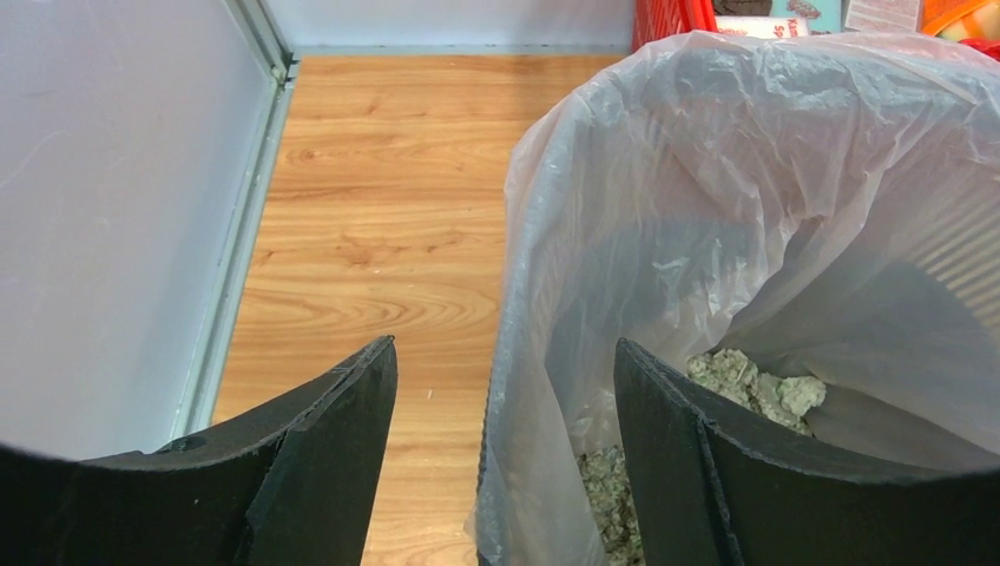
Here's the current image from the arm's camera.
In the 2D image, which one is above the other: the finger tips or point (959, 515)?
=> The finger tips appear above point (959, 515) in the 2D image.
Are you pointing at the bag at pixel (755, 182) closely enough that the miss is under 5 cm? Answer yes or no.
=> No.
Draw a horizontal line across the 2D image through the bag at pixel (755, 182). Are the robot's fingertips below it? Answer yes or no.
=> Yes.
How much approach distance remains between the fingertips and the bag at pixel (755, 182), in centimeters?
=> Roughly 9.7 cm ahead of the tips.
